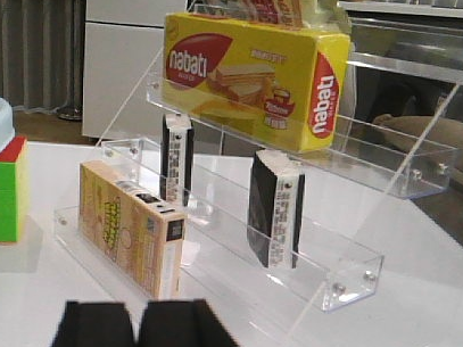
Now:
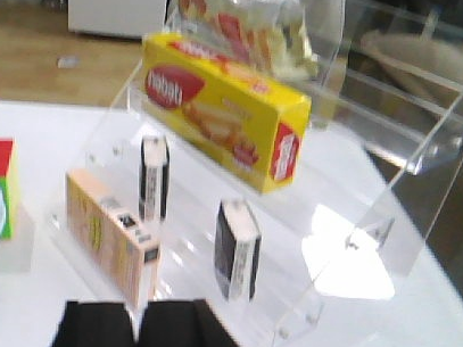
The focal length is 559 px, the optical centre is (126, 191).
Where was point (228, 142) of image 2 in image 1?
[259, 101]
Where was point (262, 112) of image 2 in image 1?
[297, 46]
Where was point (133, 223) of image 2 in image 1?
[154, 200]
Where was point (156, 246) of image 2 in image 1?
[181, 219]
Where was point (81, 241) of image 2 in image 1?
[94, 242]
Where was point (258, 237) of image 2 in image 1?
[302, 174]
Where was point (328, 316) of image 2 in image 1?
[382, 318]
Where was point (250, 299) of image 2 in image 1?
[293, 266]
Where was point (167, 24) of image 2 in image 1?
[188, 14]
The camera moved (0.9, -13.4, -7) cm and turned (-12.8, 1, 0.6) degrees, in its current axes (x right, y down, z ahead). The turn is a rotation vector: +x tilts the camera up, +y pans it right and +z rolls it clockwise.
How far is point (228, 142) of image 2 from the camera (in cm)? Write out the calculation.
In image 1: (259, 101)
Lens distortion: small
Without the rotation = (259, 101) rotated by (12.8, -1, -0.6) degrees = (255, -35)
Shift in y = -35 - 142 = -177 px
Pixels from centre = -35 - 191 = -226 px
Depth = (focal length * move down - pixels from centre * move ahead) / shift = (559 * (-13.4) - (-226) * (-7)) / (-177) = (-7490.6 - 1582) / (-177) = -9072.6 / (-177) = 51.3 cm
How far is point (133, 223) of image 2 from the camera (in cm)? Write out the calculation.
In image 1: (154, 200)
Lens distortion: small
Without the rotation = (154, 200) rotated by (12.8, -1, -0.6) degrees = (144, 73)
Shift in y = 73 - 223 = -150 px
Pixels from centre = 73 - 191 = -118 px
Depth = (focal length * move down - pixels from centre * move ahead) / shift = (559 * (-13.4) - (-118) * (-7)) / (-150) = (-7490.6 - 826) / (-150) = -8316.6 / (-150) = 55.4 cm
